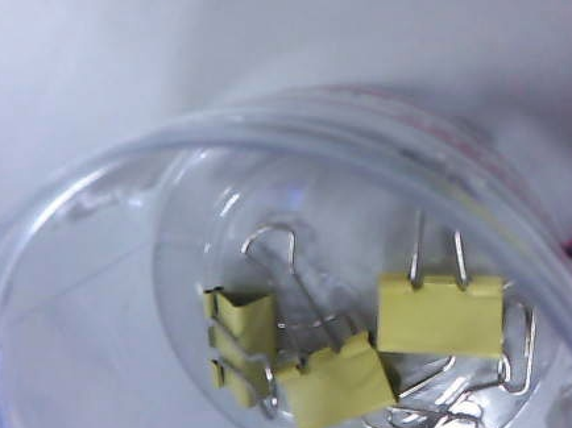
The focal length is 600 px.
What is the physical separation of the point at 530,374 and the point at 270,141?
0.080m

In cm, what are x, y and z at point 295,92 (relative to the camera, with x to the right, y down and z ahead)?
(0.2, -2.7, 13.5)

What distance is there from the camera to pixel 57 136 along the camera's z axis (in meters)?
0.156

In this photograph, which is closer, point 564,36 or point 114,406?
point 564,36

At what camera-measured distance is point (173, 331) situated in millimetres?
163

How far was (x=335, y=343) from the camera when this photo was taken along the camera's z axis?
5.67 inches

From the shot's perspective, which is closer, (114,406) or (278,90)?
(278,90)

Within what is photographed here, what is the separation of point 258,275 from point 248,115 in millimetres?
40

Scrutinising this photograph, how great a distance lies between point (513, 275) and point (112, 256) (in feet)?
0.331

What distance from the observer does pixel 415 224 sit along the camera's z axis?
13.3 centimetres

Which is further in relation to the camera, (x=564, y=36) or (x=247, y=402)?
(x=247, y=402)

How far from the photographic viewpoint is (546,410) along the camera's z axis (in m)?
0.139

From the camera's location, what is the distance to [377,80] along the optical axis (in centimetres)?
13.0

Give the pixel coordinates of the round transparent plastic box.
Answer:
(38, 299)

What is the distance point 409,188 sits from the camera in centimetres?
12.9

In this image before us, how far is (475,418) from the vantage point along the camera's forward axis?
0.474ft

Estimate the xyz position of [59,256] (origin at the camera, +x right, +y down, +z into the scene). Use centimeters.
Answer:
(-6.2, 1.2, 16.6)

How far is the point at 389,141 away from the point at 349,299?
4.0cm
